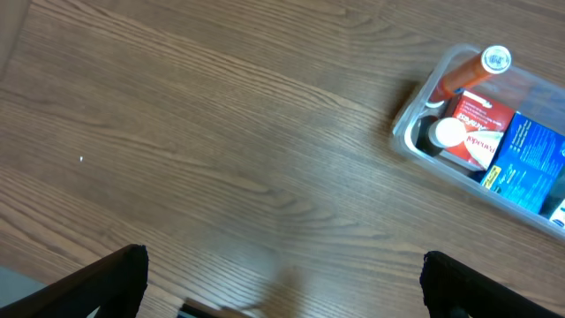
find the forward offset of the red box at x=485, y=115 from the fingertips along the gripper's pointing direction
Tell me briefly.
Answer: Roughly 11 inches.
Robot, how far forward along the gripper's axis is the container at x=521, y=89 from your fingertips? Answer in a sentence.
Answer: I'd say 10 inches.
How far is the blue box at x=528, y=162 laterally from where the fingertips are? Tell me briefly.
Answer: Best guess: 12 inches to the right.
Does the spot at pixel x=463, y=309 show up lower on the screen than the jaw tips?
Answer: Yes.
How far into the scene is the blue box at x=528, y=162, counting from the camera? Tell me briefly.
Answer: Around 14 inches.
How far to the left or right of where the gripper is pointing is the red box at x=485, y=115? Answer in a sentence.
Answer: It's 10 inches to the right.
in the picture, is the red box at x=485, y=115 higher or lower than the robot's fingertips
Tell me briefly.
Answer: The red box at x=485, y=115 is higher in the picture.
